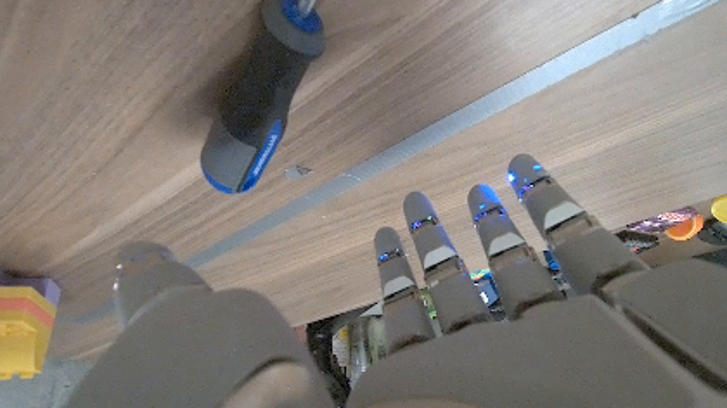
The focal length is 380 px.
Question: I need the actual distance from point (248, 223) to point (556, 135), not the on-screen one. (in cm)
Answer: 18.7

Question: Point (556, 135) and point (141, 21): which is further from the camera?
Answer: point (556, 135)

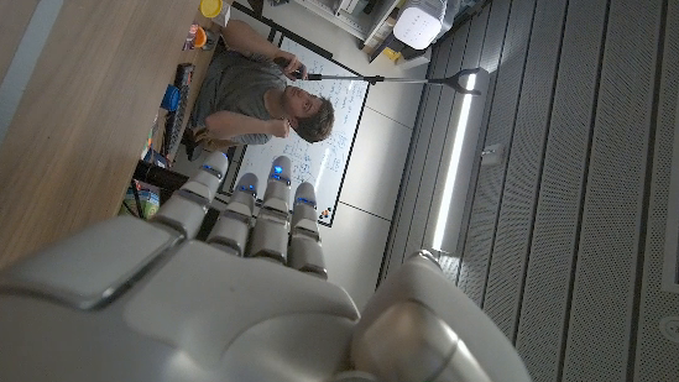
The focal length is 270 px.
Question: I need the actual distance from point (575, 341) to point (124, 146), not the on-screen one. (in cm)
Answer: 154.2

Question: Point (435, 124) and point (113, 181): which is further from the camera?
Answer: point (435, 124)

